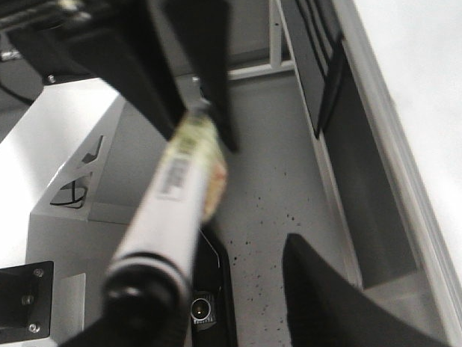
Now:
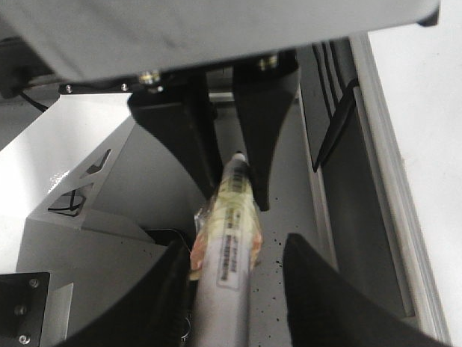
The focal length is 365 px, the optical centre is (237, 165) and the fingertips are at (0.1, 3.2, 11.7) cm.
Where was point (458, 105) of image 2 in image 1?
[445, 33]
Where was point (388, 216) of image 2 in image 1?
[388, 168]
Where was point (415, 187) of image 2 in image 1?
[409, 129]
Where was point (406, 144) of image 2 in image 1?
[395, 84]
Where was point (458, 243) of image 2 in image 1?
[460, 183]
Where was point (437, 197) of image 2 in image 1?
[433, 136]
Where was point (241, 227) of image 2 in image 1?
[195, 153]
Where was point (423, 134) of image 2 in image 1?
[412, 71]
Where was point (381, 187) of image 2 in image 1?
[377, 137]
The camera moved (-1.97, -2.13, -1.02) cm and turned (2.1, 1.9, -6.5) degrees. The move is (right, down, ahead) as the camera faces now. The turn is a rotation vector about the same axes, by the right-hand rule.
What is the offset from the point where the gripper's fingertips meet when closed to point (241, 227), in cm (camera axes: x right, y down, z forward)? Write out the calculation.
Match in image 1: (195, 153)
Lens distortion: small
Without the rotation = (195, 153) rotated by (-2.1, -1.9, 6.5) degrees = (184, 161)
Parallax in y = 161 − 227 = -66 px
Pixels from centre = 161 − 165 = -4 px
Depth = (focal length × move down − pixels from centre × move ahead) ÷ parallax = (365 × (-2.13) − (-4) × (-1.02)) ÷ (-66) = (-777.45 − 4.08) ÷ (-66) = -781.53 ÷ (-66) = 11.8 cm
Right of the camera = (x − centre x) × depth ÷ focal length = (241 − 237) × 11.8 ÷ 365 = 0.1 cm
Down from the camera = (y − centre y) × depth ÷ focal length = (227 − 165) × 11.8 ÷ 365 = 2.0 cm
Offset = (right, down, depth) − fingertips = (0.1, 2.0, 11.8) − (0.1, 3.2, 11.7) = (0.0, -1.2, 0.1) cm
Between the fingers? maybe
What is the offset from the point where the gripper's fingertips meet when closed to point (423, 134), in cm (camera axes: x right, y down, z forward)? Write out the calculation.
Match in image 1: (412, 71)
Lens distortion: small
Without the rotation = (412, 71) rotated by (-2.1, -1.9, 6.5) degrees = (405, 106)
Parallax in y = 106 − 134 = -28 px
Pixels from centre = 106 − 165 = -59 px
Depth = (focal length × move down − pixels from centre × move ahead) ÷ parallax = (365 × (-2.13) − (-59) × (-1.02)) ÷ (-28) = (-777.45 − 60.18) ÷ (-28) = -837.63 ÷ (-28) = 29.9 cm
Right of the camera ≈ 15.1 cm
Down from the camera ≈ -2.4 cm
Offset = (right, down, depth) − fingertips = (15.1, -2.4, 29.9) − (0.1, 3.2, 11.7) = (15.0, -5.6, 18.2) cm
Between the fingers? no
